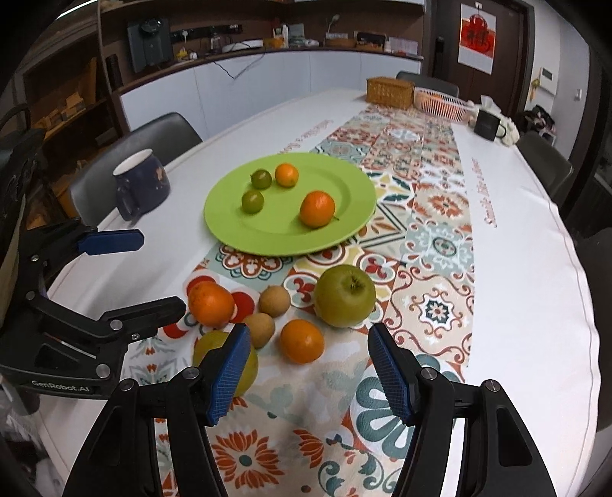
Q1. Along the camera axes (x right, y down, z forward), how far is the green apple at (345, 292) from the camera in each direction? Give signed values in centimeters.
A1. (2.5, 2.1, 16.6)

